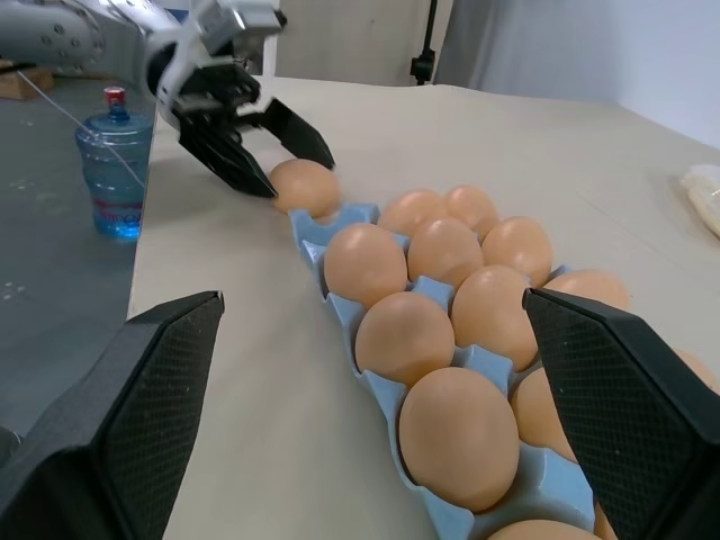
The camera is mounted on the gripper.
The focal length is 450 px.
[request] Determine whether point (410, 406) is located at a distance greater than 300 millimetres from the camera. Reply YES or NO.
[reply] NO
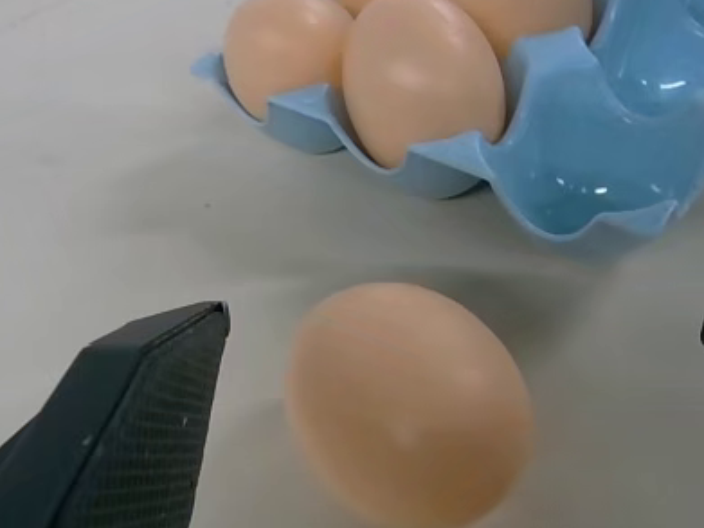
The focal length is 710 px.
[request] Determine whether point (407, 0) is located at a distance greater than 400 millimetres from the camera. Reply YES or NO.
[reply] NO
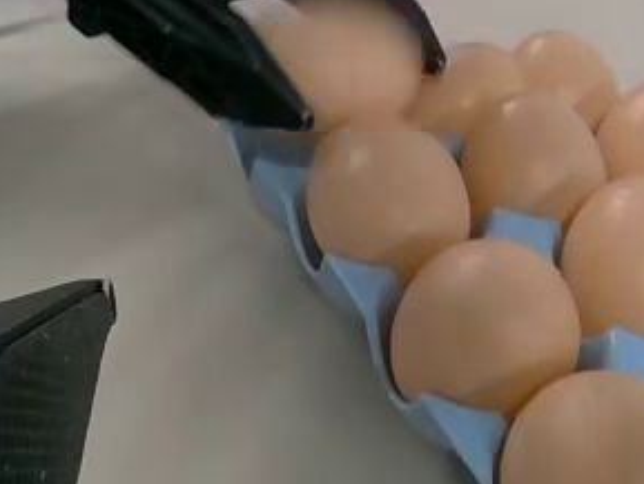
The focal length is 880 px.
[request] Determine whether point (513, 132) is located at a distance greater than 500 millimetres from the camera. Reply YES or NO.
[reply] NO
